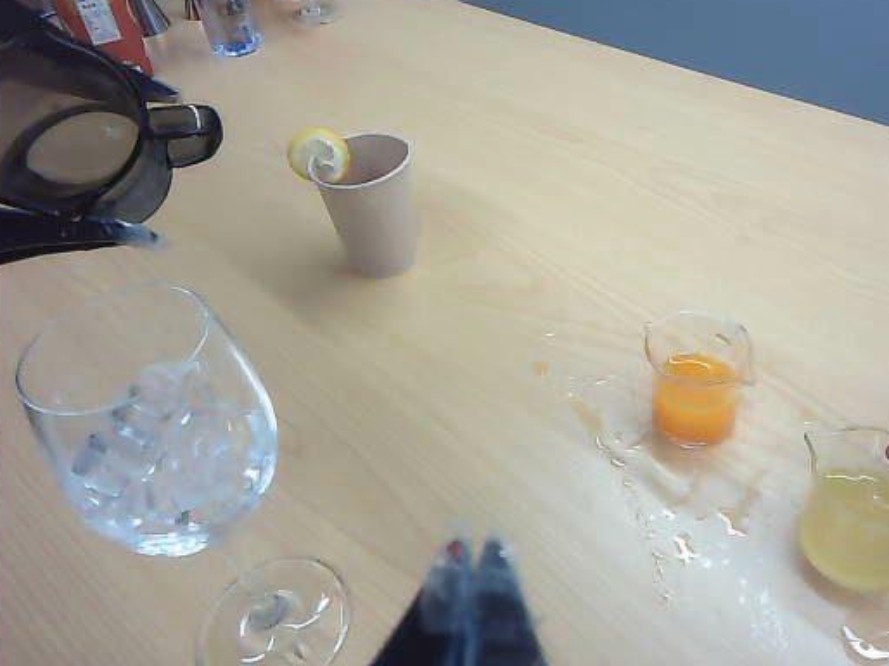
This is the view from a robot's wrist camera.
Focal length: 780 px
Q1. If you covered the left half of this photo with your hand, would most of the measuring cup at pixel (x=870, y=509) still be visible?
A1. yes

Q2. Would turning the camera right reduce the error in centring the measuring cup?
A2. yes

